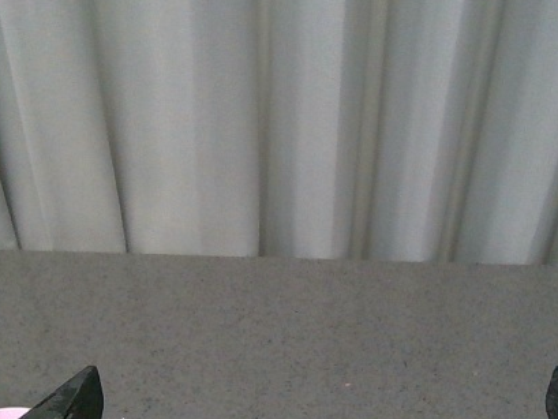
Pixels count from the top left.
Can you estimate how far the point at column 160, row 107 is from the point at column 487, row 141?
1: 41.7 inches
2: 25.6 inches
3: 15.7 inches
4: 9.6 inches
3
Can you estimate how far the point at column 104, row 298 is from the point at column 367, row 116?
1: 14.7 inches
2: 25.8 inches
1
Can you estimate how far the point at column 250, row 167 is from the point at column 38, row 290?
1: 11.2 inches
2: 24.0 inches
1
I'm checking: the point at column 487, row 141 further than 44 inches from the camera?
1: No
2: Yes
1
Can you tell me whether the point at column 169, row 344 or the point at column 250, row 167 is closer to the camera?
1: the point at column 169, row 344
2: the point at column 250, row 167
1
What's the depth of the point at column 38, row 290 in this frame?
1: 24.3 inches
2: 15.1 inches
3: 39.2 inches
1
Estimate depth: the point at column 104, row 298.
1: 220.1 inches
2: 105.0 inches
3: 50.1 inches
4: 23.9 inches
4
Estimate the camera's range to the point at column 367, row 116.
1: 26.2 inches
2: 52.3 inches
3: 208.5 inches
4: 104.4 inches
1
